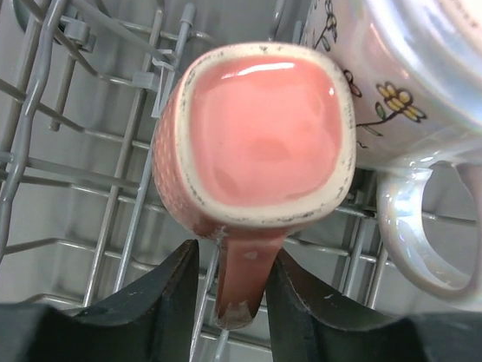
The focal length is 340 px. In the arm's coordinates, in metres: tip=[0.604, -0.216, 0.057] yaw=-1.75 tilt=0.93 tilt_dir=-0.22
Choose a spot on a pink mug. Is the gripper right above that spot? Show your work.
Pink mug: pixel (254, 139)
Where the gripper would land: (230, 248)
Gap right in the image ≈ 0.003 m
Gap up in the image ≈ 0.031 m
Image right, in the arm's axes = (cos(yaw), sin(yaw)) = (cos(-1.75), sin(-1.75)) = (-0.178, -0.984)
Image up, in the arm's axes = (-sin(yaw), cos(yaw)) = (0.984, -0.178)
Move = gap right · image right + gap up · image up = 0.003 · (-0.178, -0.984) + 0.031 · (0.984, -0.178) = (0.030, -0.008) m
New position = tip + move = (0.604, -0.216) + (0.030, -0.008) = (0.634, -0.224) m
Distance to move = √(0.030² + (-0.008)²) = 0.031 m
Lined up (within 0.02 m)? 0.031 ≥ 0.02, so no
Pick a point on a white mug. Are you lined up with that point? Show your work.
White mug: pixel (413, 74)
Where the gripper would land: (230, 248)
Gap right in the image ≈ 0.031 m
Gap up in the image ≈ 0.038 m
Image right, in the arm's axes = (cos(yaw), sin(yaw)) = (cos(-1.75), sin(-1.75)) = (-0.178, -0.984)
Image up, in the arm's axes = (-sin(yaw), cos(yaw)) = (0.984, -0.178)
Move = gap right · image right + gap up · image up = 0.031 · (-0.178, -0.984) + 0.038 · (0.984, -0.178) = (0.032, -0.037) m
New position = tip + move = (0.604, -0.216) + (0.032, -0.037) = (0.636, -0.253) m
Distance to move = √(0.032² + (-0.037)²) = 0.049 m
Lined up (within 0.02 m)? 0.049 ≥ 0.02, so no
